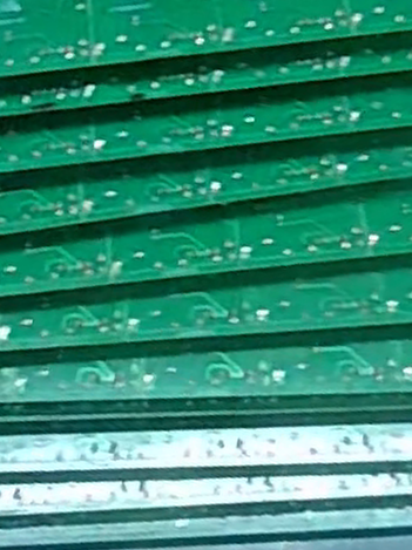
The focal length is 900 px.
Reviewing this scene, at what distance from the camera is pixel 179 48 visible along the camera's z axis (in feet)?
1.01

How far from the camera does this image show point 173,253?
12.61 inches

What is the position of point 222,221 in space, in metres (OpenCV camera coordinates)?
(0.006, -0.020, 0.324)

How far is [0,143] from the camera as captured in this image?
0.32 m

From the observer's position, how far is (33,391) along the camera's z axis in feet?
1.07

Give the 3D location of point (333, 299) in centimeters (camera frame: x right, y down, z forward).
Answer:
(4.5, 0.8, 32.2)

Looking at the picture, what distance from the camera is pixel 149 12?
0.31m

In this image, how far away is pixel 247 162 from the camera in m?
0.32

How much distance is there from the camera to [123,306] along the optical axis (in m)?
0.32

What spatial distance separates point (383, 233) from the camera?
0.32 metres

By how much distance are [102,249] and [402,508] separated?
145 mm

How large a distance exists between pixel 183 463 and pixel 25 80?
0.15 metres

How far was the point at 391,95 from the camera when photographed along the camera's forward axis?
1.043 feet

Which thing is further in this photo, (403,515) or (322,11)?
(403,515)

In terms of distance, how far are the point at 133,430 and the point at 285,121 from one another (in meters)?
0.12

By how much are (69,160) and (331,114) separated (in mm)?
94

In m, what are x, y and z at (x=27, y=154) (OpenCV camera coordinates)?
(-0.063, -0.043, 0.317)

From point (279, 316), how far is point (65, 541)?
11.8cm

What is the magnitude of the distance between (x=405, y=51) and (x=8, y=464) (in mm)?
207
